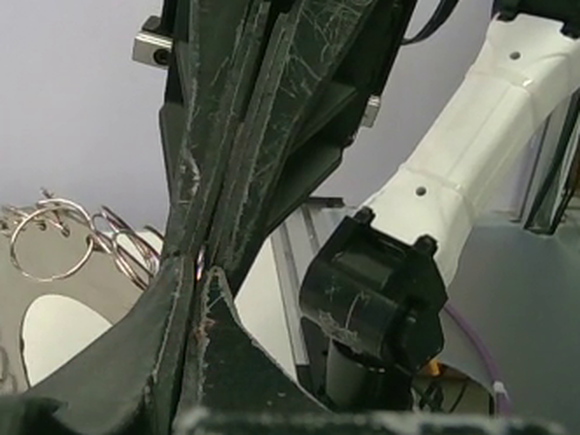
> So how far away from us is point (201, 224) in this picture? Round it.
Close to 16 centimeters.
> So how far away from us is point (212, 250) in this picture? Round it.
Close to 16 centimeters.
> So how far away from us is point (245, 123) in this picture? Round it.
Close to 16 centimeters.
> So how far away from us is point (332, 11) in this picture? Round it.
Close to 16 centimeters.
